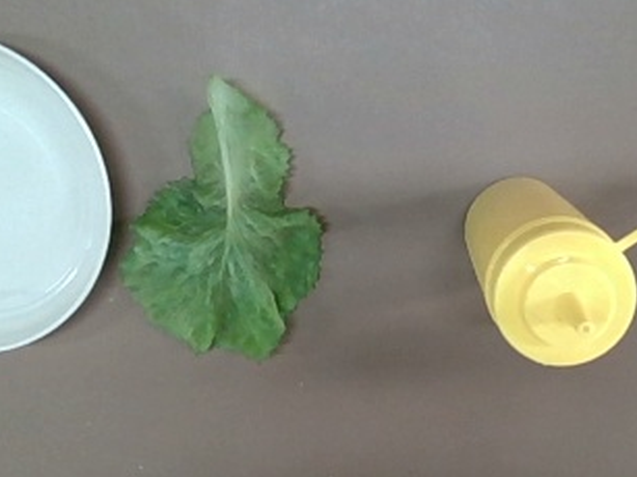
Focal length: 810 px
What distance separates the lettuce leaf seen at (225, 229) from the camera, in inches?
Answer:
approximately 19.3 in
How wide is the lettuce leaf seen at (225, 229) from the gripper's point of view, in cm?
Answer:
approximately 11.1 cm
